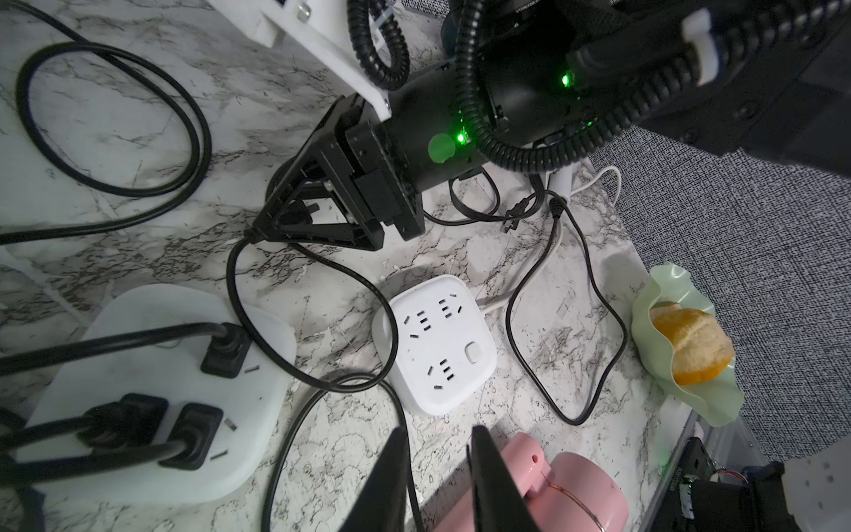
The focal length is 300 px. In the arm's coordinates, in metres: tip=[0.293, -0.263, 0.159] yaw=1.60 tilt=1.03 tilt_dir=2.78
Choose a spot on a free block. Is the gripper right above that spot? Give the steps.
Free block: at (437, 340)
Where the gripper would land: (434, 439)
Offset right in the picture ≈ 0.073 m
Offset up in the picture ≈ 0.062 m
Picture right, in the arm's axes = (cos(yaw), sin(yaw)) = (cos(1.60), sin(1.60)) = (-0.029, 1.000)
Picture up, in the arm's axes = (-sin(yaw), cos(yaw)) = (-1.000, -0.029)
Move = offset right * picture right + offset up * picture up = 0.073 * (-0.029, 1.000) + 0.062 * (-1.000, -0.029) = (-0.064, 0.071) m
Target = tip + move = (0.293, -0.263) + (-0.064, 0.071) = (0.229, -0.192) m
Distance to move = sqrt((-0.064)^2 + 0.071^2) = 0.096 m
Lined up (within 0.02 m)? 0.096 >= 0.02, so no
